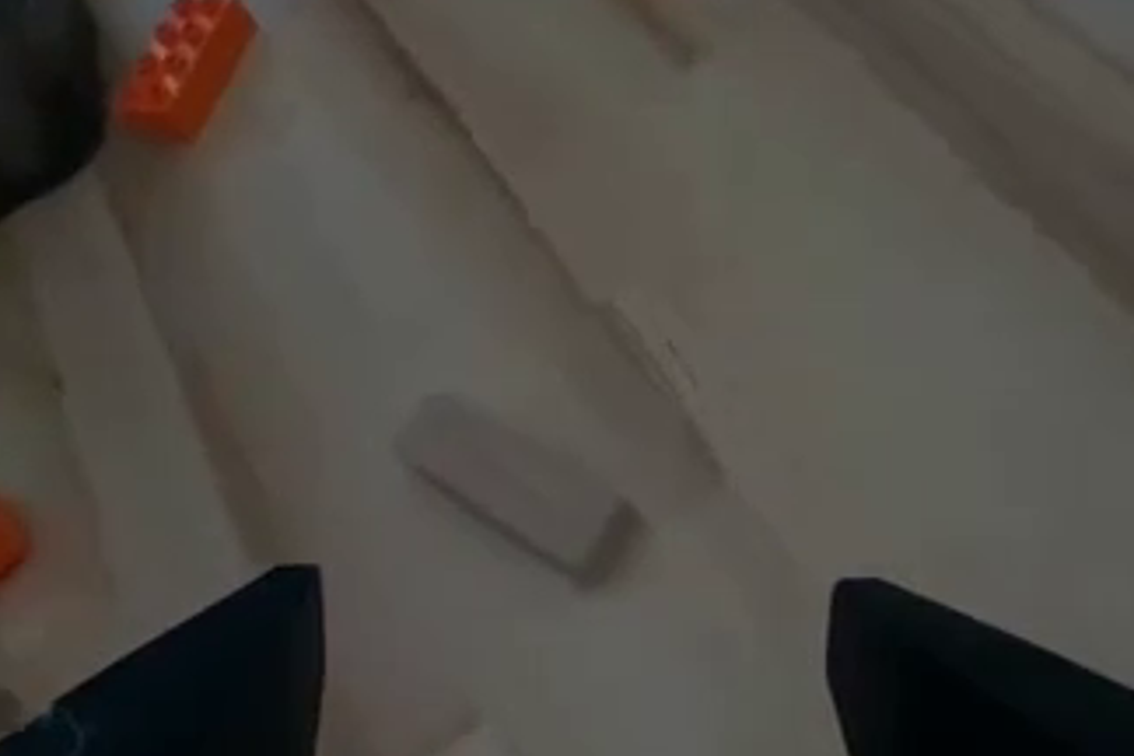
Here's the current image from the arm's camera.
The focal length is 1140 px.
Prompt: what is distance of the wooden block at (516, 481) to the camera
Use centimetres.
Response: ~32.9 centimetres

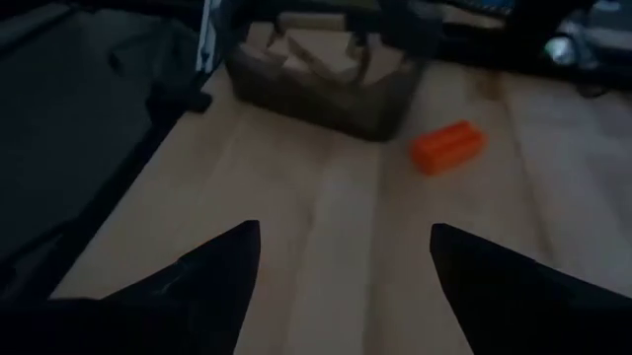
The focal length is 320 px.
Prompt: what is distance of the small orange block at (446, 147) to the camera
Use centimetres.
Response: ~28.2 centimetres

